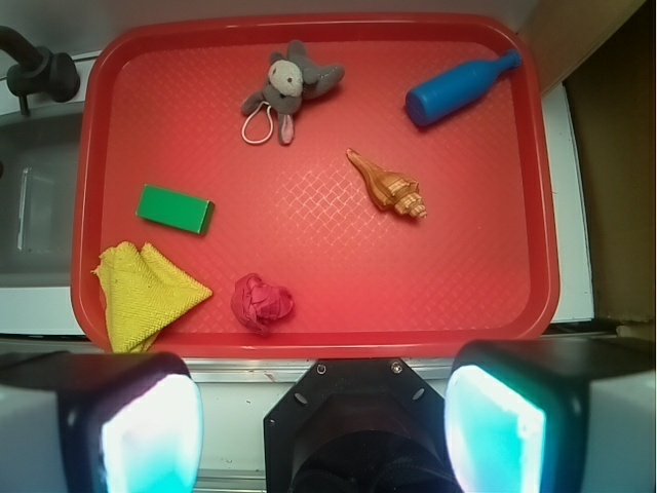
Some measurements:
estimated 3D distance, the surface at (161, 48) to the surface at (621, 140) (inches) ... 16
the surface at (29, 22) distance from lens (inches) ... 11
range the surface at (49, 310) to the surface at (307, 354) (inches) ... 9
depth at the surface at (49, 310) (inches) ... 12
